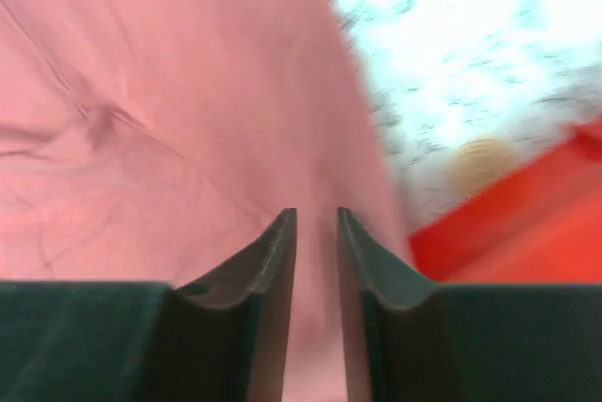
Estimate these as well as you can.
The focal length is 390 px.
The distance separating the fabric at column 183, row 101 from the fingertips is 10.6 centimetres.
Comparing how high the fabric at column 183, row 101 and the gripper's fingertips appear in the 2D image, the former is higher.
